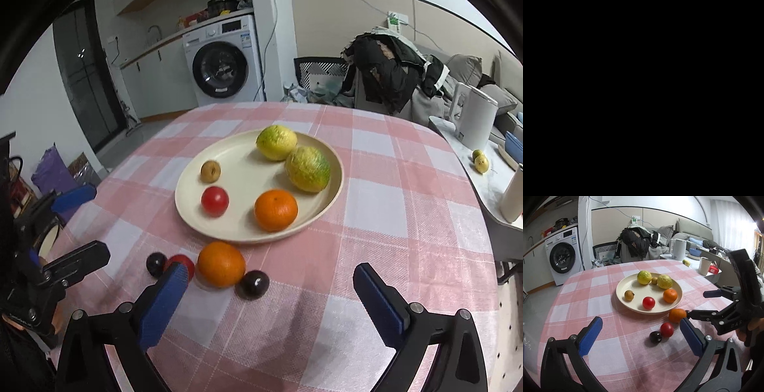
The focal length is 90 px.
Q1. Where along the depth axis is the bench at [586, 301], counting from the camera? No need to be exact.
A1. 256 mm

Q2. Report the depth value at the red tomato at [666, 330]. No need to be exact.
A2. 165 mm

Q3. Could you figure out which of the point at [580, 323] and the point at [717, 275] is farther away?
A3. The point at [717, 275]

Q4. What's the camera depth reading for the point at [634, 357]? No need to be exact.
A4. 139 mm

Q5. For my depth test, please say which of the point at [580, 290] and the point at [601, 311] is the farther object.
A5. The point at [580, 290]

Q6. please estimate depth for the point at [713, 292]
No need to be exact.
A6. 188 mm

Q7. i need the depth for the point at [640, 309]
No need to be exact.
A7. 233 mm

